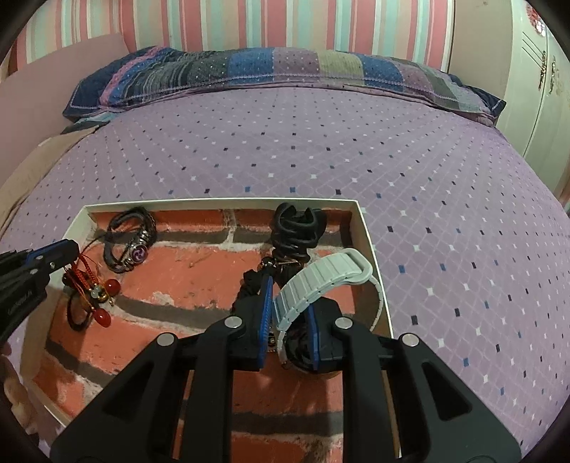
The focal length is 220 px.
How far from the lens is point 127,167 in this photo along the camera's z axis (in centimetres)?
32.0

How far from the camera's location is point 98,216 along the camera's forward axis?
20.7cm

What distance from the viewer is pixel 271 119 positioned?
41.6 centimetres

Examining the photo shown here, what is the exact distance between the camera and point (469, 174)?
30.7 centimetres

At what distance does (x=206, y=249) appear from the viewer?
7.78 inches

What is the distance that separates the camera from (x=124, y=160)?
1.111ft

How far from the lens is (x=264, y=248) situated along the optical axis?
0.199 meters

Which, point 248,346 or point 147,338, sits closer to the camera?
point 248,346

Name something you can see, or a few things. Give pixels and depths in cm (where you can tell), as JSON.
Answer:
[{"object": "black cord bracelet", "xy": [130, 240]}, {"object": "purple dotted bedspread", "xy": [320, 149], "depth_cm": 32.2}, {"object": "white wardrobe", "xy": [534, 71]}, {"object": "striped patchwork pillow", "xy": [271, 71], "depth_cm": 62.7}, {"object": "pale grey strap", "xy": [327, 274], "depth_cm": 8.9}]

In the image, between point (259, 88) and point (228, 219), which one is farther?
point (259, 88)

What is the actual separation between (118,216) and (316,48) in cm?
139.9

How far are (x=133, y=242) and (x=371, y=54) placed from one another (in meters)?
1.522

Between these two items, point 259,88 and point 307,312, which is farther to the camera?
point 259,88

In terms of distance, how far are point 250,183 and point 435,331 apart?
253 mm

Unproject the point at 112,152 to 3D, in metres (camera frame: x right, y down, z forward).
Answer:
(-0.393, -0.169, 0.368)

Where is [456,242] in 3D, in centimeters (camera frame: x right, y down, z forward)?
(20.3, 1.9, 20.1)

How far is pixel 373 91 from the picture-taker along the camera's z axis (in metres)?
0.635

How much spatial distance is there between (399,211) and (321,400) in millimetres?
214
